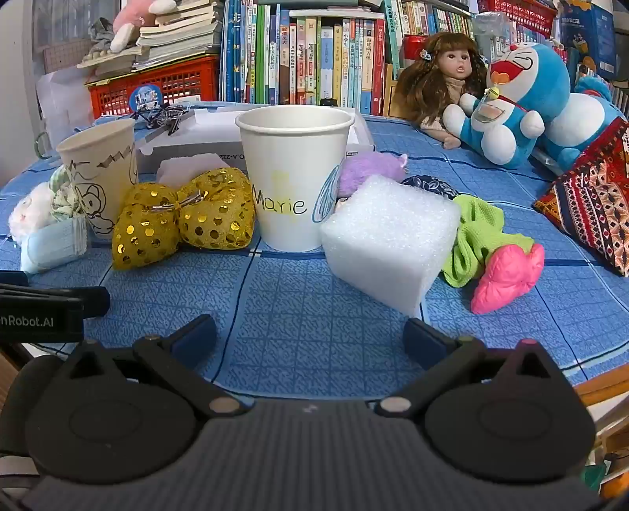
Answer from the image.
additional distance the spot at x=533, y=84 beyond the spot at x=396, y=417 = 0.22 m
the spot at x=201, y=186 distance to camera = 0.20 m
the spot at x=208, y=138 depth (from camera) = 0.37 m
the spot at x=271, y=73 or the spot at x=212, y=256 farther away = the spot at x=271, y=73
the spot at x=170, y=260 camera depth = 0.19 m
